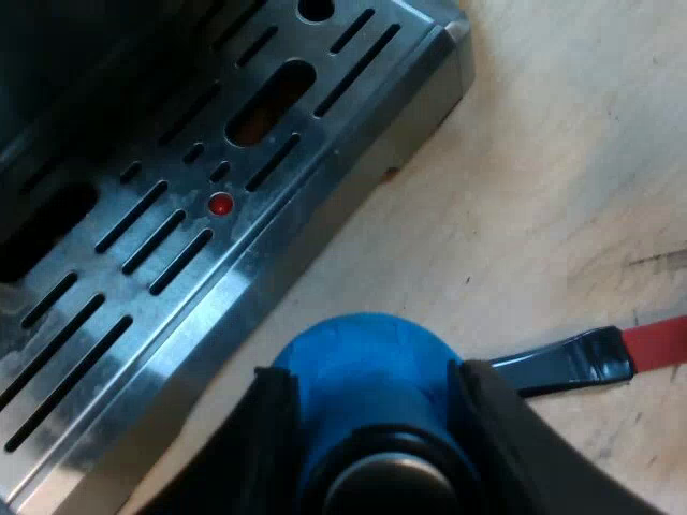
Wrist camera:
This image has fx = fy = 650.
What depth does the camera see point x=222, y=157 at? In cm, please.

29.7

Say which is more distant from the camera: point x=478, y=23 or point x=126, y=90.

point x=478, y=23

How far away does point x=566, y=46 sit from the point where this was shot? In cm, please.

39.2

